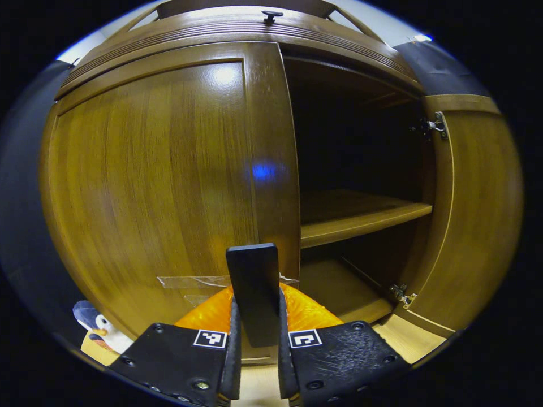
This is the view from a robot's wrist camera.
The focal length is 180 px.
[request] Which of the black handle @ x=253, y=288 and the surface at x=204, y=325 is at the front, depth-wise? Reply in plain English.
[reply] The surface at x=204, y=325, it seems.
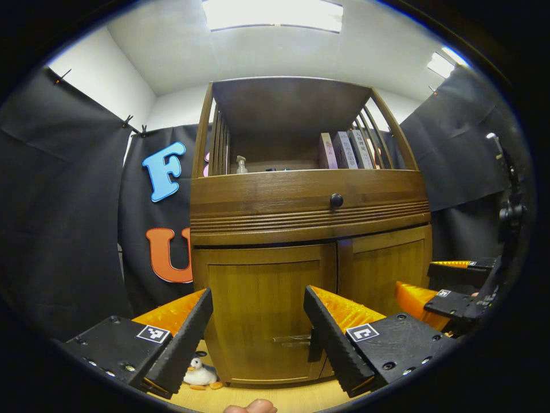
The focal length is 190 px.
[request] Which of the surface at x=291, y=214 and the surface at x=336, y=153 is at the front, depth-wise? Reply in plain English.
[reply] The surface at x=291, y=214, it seems.
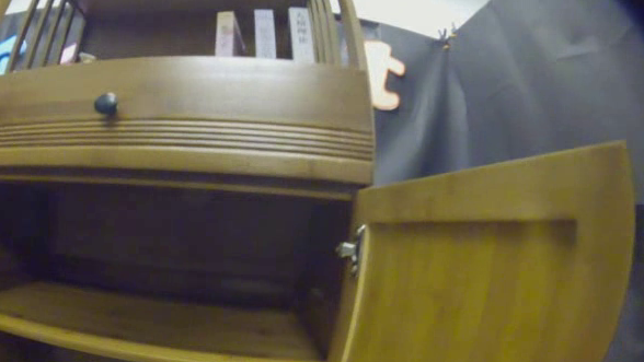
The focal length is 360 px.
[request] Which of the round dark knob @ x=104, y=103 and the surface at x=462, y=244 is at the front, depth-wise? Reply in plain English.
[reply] The surface at x=462, y=244, it seems.
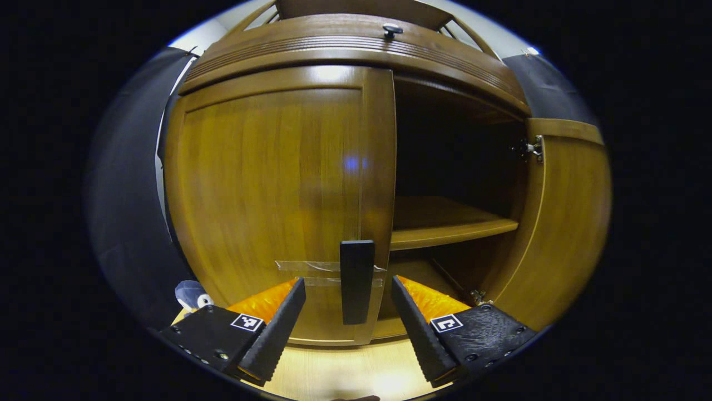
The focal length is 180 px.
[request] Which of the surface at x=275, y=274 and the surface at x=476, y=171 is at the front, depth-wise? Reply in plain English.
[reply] The surface at x=275, y=274, it seems.
